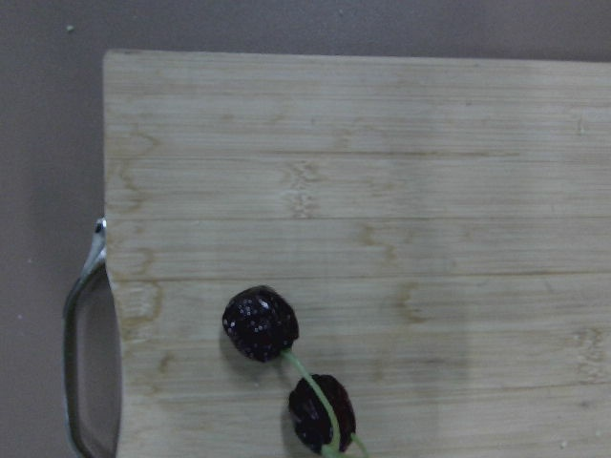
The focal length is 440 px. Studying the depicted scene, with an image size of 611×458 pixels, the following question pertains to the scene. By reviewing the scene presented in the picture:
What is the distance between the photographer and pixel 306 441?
0.15 metres

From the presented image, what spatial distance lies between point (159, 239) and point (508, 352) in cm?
14.4

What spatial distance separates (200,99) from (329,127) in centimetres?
5.1

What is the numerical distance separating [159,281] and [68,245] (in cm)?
4.4

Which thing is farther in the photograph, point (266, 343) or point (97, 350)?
point (97, 350)

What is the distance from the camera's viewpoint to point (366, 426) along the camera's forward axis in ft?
0.56

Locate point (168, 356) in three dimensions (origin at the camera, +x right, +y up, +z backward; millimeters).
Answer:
(-52, -48, -165)

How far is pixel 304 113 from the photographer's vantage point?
171 millimetres

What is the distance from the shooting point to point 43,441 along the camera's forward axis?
17.4 cm

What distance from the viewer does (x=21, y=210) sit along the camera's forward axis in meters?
0.18

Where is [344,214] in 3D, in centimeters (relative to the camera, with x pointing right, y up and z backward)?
(1.5, 0.5, -17.2)

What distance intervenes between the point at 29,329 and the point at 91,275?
0.03 meters

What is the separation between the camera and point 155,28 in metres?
0.18

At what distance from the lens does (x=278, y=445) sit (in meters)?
0.17

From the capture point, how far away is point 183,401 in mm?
165

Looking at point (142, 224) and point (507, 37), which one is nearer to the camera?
point (142, 224)

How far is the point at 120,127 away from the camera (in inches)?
6.50

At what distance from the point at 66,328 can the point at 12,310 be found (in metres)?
0.02

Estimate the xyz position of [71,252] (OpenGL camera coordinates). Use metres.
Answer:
(-0.094, -0.010, -0.177)

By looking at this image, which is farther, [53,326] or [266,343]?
[53,326]

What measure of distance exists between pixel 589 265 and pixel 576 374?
4.5cm
